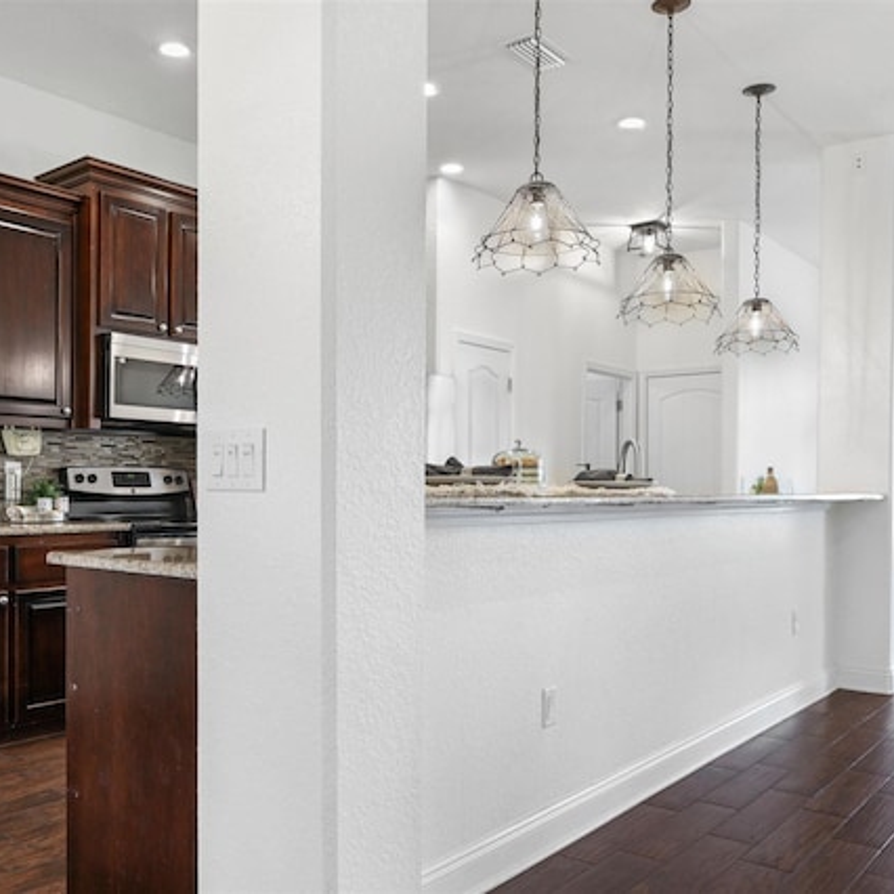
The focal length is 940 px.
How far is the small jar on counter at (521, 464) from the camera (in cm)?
339.1
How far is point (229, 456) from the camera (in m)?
1.722
